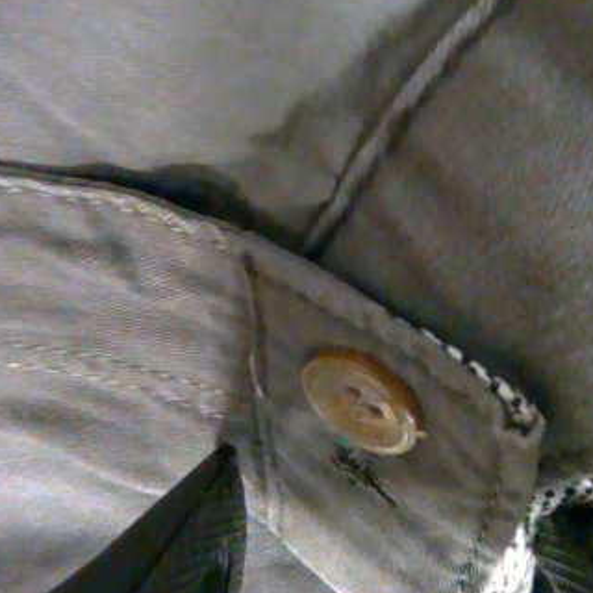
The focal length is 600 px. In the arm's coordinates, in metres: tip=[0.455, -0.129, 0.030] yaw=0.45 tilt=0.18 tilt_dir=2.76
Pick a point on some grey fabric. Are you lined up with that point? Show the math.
Grey fabric: at (50, 336)
Going straight down, the gripper lands at: (374, 476)
Offset right in the image ~ -0.044 m
Offset up in the image ~ 0.027 m
Image right, in the arm's axes = (cos(yaw), sin(yaw)) = (cos(0.45), sin(0.45)) = (0.900, 0.435)
Image up, in the arm's axes = (-sin(yaw), cos(yaw)) = (-0.435, 0.900)
Move = offset right * image right + offset up * image up = -0.044 * (0.900, 0.435) + 0.027 * (-0.435, 0.900) = (-0.051, 0.005) m
Goal = tip + move = (0.455, -0.129) + (-0.051, 0.005) = (0.404, -0.124) m
Distance to move = sqrt((-0.051)**2 + 0.005**2) = 0.051 m
Lined up (within 0.02 m)? 0.051 >= 0.02, so no
